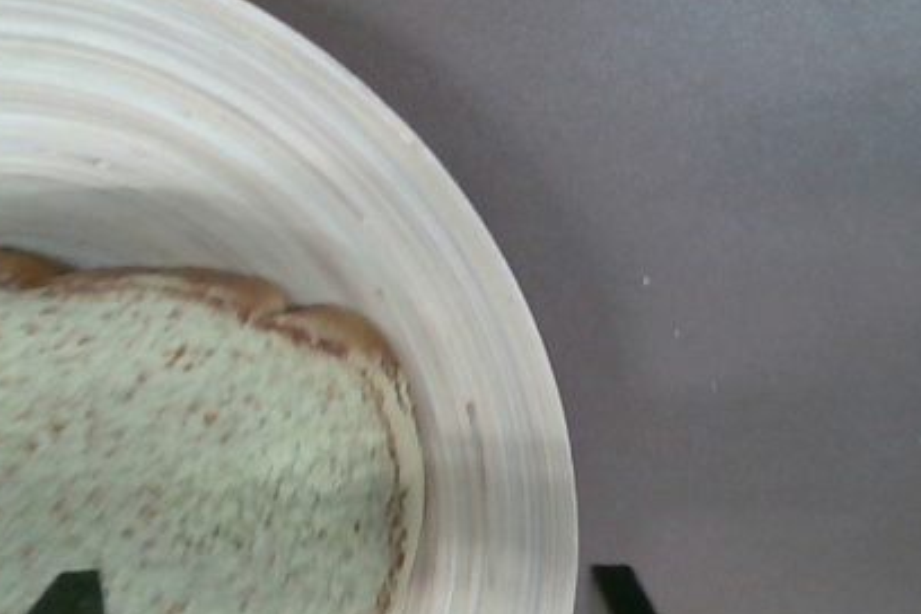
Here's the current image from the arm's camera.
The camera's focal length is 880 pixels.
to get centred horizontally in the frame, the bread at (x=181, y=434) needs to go right.
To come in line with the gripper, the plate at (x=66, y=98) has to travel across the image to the right.
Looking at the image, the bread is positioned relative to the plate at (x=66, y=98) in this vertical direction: down.
